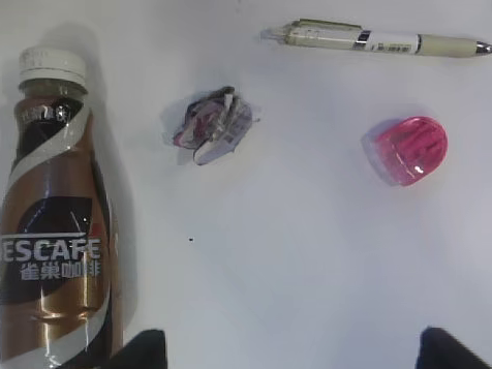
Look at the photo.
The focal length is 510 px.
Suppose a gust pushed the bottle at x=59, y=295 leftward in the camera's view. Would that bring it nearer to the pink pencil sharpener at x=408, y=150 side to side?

no

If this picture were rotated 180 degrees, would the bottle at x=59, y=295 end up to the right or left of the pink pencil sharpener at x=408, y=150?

right

